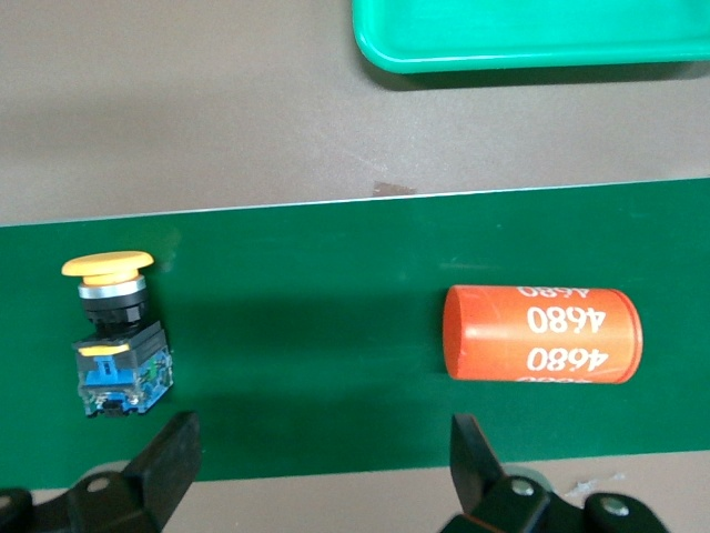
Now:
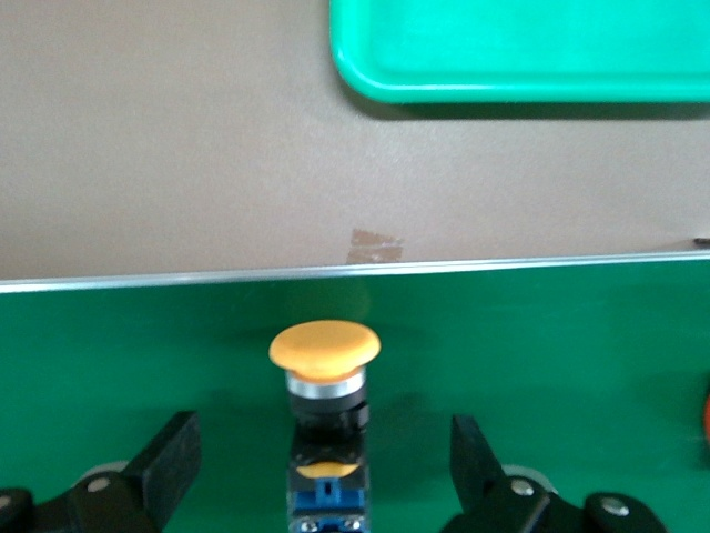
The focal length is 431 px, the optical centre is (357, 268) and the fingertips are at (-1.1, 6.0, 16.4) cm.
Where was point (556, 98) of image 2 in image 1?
[540, 64]
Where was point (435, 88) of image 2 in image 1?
[438, 60]
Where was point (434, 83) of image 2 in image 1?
[438, 56]
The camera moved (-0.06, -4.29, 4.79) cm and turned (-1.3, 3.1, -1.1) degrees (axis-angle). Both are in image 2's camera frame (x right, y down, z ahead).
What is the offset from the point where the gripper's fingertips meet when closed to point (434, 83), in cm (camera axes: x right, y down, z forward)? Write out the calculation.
In image 1: (438, 56)
Lens distortion: small
Without the rotation = (438, 56) rotated by (1.3, -3.1, 1.1) degrees = (419, 47)
Disparity in y = 47 - 83 = -36 px
Pixels from centre = 47 - 268 = -221 px
Depth = (focal length · move down - pixels from centre · move ahead) / disparity = (431 · (-4.29) - (-221) · 4.79) / (-36) = (-1848.99 - (-1058.59)) / (-36) = -790.4 / (-36) = 22.0 cm
Right of the camera = (x - centre x) · depth / focal length = (434 - 357) · 22.0 / 431 = 3.9 cm
Down from the camera = (y - centre y) · depth / focal length = (83 - 268) · 22.0 / 431 = -9.4 cm
From the fingertips = (right, down, depth) - fingertips = (3.9, -9.4, 22.0) - (-1.1, 6.0, 16.4) = (5.0, -15.4, 5.6) cm
Is that point where the fingertips would close? no
